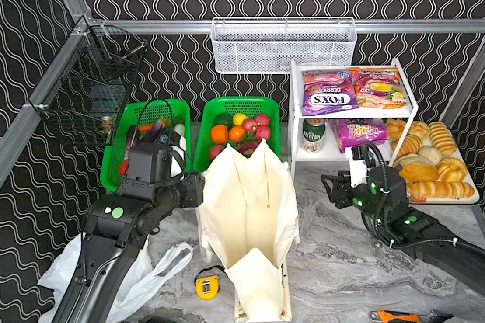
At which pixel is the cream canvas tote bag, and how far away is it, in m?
(246, 210), 0.989 m
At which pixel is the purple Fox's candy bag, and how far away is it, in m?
(322, 91), 0.794 m
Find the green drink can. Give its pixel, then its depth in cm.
(313, 130), 86.3 cm
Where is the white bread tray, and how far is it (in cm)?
(431, 167), 104.3 cm
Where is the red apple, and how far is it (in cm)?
(262, 131), 112.6 cm
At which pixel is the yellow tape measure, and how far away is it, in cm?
(207, 287), 84.0 cm
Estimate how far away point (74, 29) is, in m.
0.906
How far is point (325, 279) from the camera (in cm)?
87.1
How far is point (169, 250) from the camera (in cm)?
82.9
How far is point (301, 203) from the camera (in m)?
1.021
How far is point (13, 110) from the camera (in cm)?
68.5
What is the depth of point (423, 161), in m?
1.047
